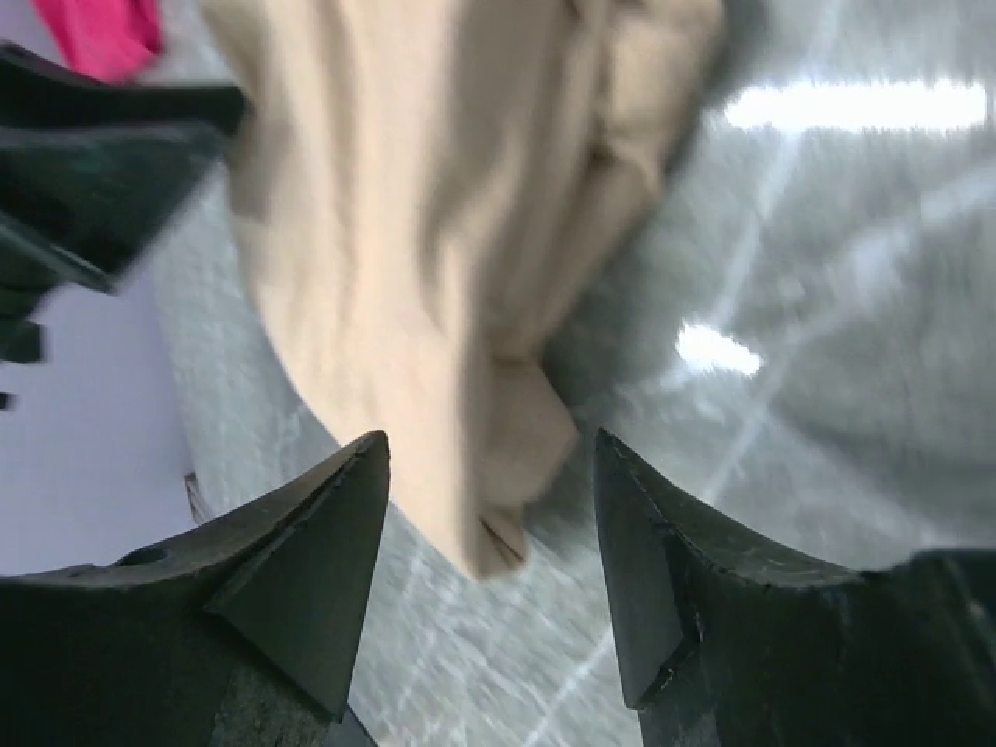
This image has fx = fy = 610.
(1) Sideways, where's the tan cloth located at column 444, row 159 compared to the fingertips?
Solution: My estimate is 1.1 centimetres to the left.
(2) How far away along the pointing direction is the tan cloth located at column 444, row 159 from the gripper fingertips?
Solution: 5.0 centimetres.
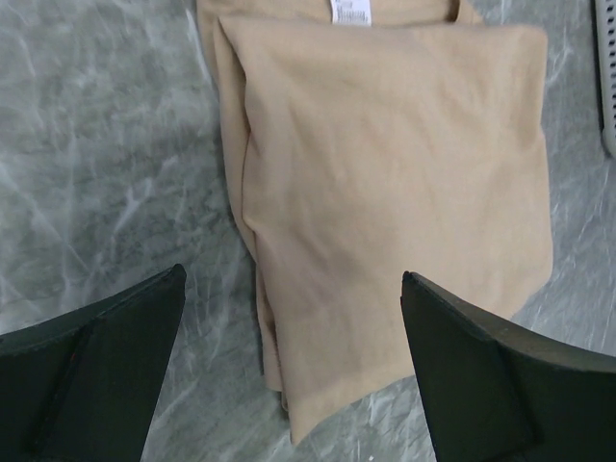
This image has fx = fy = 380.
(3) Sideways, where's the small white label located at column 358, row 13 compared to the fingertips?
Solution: My estimate is 3.3 centimetres to the right.
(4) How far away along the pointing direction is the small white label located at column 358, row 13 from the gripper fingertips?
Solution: 15.1 centimetres.
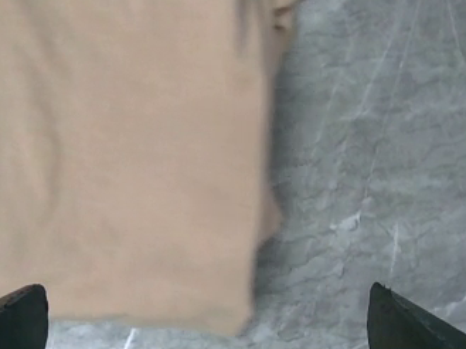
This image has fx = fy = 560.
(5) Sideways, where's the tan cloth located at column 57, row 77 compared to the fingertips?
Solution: My estimate is 8.3 centimetres to the left.
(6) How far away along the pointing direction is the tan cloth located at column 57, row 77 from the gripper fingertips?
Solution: 16.6 centimetres.
